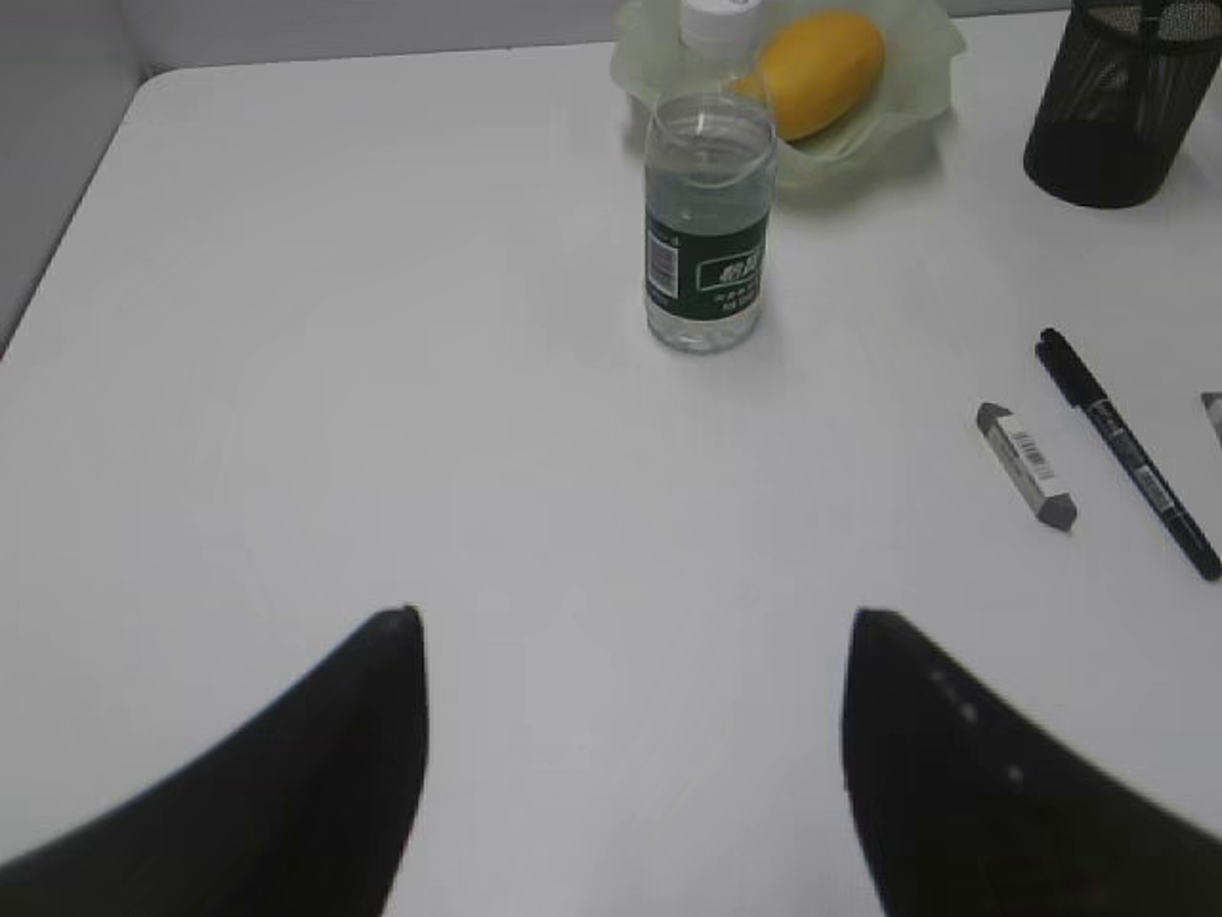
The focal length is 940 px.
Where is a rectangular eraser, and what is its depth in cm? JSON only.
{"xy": [1020, 457], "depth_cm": 40.9}
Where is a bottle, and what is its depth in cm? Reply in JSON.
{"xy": [711, 148], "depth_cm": 39.4}
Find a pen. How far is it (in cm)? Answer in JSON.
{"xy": [1083, 392], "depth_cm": 44.1}
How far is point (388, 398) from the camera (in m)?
0.464
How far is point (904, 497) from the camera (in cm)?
41.5
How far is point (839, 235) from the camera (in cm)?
52.9
